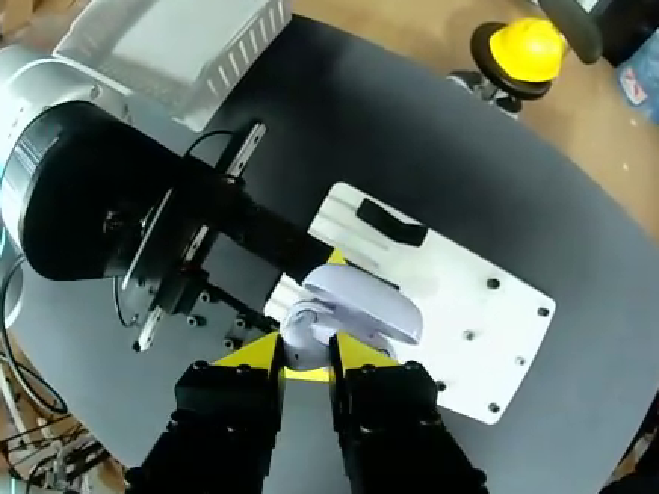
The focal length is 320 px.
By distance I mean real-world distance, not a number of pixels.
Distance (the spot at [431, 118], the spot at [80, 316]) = 20.2 inches
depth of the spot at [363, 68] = 13.7 inches
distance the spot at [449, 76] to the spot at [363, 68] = 41.0 inches
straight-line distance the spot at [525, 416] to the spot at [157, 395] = 17.5 inches
